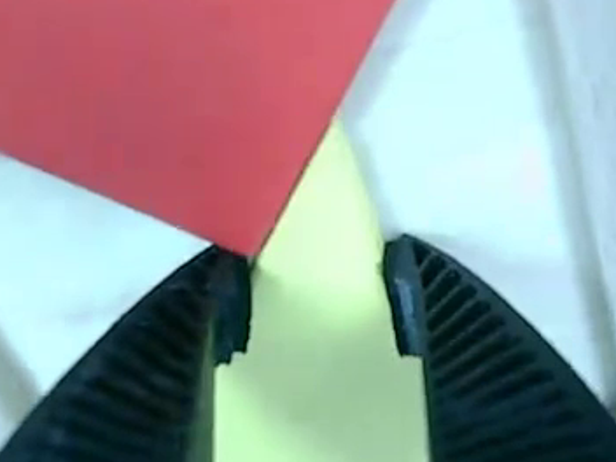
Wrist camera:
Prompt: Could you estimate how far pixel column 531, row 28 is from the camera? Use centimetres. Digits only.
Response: 11.9

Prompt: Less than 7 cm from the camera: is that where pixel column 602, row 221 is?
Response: Nope.

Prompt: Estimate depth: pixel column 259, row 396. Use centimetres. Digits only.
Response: 15.6

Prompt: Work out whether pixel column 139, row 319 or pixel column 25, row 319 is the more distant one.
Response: pixel column 25, row 319

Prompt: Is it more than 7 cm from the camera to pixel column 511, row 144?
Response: Yep.

